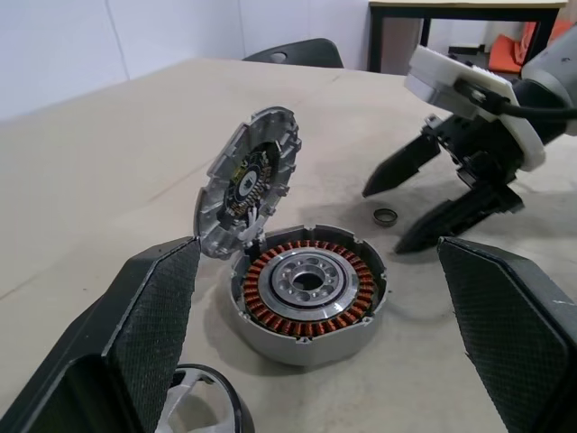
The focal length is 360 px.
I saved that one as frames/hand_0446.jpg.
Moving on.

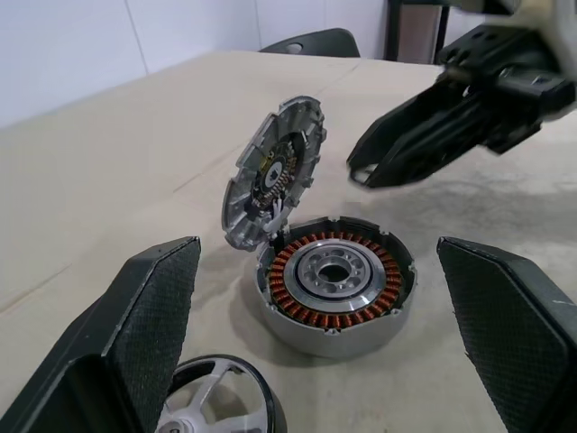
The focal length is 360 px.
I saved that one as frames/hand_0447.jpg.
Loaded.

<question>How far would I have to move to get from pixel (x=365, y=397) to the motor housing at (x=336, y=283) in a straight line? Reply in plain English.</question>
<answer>The 3D distance between pixel (x=365, y=397) and the motor housing at (x=336, y=283) comes to 0.057 m.</answer>
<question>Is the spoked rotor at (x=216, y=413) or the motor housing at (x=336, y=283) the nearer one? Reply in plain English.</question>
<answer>Of the spoked rotor at (x=216, y=413) and the motor housing at (x=336, y=283), the shallower in depth is the spoked rotor.</answer>
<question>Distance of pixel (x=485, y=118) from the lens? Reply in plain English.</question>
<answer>Pixel (x=485, y=118) appears at a camera distance of 0.166 m.</answer>
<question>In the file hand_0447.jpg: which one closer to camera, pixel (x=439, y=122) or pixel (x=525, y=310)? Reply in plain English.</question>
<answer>Comparing pixel (x=439, y=122) and pixel (x=525, y=310), the smaller distance from the camera belongs to pixel (x=525, y=310).</answer>
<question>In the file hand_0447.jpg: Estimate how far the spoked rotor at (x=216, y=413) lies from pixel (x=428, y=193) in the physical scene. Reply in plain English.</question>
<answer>distance from pixel (x=428, y=193) to the spoked rotor at (x=216, y=413) is roughly 0.221 m</answer>
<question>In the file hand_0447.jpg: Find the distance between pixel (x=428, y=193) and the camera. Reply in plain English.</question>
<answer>Relative to the camera, pixel (x=428, y=193) sits at a depth of 0.286 m.</answer>
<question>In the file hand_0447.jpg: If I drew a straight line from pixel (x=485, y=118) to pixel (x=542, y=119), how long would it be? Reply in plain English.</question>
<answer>The estimated distance from pixel (x=542, y=119) to pixel (x=485, y=118) is 0.022 m.</answer>
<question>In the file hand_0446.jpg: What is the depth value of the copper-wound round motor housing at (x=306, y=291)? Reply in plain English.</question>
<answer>The copper-wound round motor housing at (x=306, y=291) has a depth from the camera of 0.193 m.</answer>
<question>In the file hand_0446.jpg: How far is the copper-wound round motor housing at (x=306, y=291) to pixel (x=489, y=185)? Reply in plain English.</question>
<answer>From the copper-wound round motor housing at (x=306, y=291) to pixel (x=489, y=185) it is 0.138 m.</answer>
